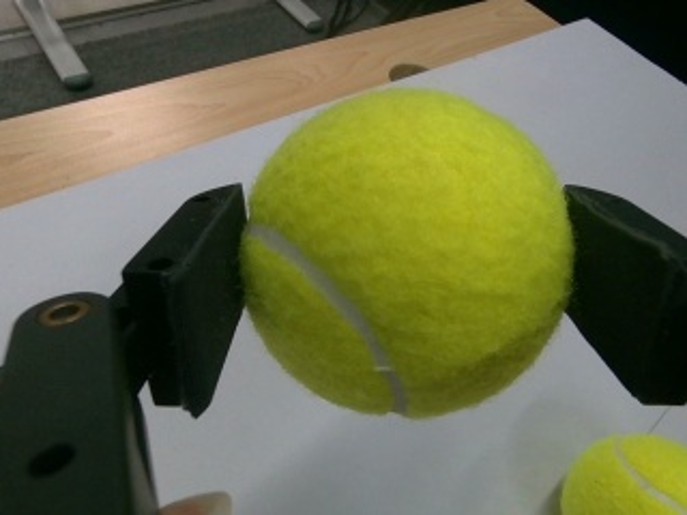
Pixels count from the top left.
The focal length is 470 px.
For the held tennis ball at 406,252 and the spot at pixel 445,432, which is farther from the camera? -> The spot at pixel 445,432 is the more distant one.
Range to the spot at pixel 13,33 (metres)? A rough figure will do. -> Approximately 1.42 metres.
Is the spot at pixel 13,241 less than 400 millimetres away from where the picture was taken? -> Yes
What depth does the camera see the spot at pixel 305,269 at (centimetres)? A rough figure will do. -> Roughly 7 centimetres.
